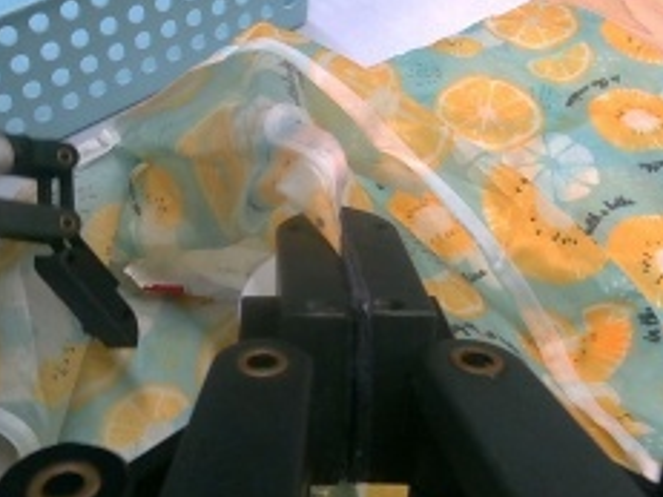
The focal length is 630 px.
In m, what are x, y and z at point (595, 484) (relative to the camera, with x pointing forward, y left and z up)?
(0.055, -0.022, -0.020)

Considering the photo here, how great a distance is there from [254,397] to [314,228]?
55 millimetres

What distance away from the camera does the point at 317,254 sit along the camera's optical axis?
0.322 ft

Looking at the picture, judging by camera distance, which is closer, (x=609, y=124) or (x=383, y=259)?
(x=383, y=259)

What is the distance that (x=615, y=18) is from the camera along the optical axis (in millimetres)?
398

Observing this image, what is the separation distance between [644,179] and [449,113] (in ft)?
0.300

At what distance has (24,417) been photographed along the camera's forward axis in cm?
18.8

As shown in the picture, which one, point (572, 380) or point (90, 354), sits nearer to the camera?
point (572, 380)

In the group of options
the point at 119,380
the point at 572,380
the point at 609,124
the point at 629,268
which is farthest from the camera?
the point at 609,124

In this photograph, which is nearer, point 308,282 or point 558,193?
point 308,282

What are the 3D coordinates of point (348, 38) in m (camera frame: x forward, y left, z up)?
(0.360, -0.009, 0.122)

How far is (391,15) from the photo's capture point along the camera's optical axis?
1.225 feet

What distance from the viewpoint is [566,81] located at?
32.5 cm

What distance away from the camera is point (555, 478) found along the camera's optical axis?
5.6 cm

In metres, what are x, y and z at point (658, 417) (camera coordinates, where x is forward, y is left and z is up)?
(0.204, -0.100, -0.052)

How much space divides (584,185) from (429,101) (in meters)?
0.083

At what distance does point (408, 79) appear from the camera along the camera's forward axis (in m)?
0.327

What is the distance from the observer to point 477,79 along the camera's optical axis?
326 mm

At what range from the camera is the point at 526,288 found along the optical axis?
20.9cm

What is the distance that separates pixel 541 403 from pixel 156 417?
0.613 feet

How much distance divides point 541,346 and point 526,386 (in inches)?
5.86

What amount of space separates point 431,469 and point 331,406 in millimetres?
14

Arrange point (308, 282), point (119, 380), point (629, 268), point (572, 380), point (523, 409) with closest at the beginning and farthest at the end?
point (523, 409)
point (308, 282)
point (572, 380)
point (119, 380)
point (629, 268)
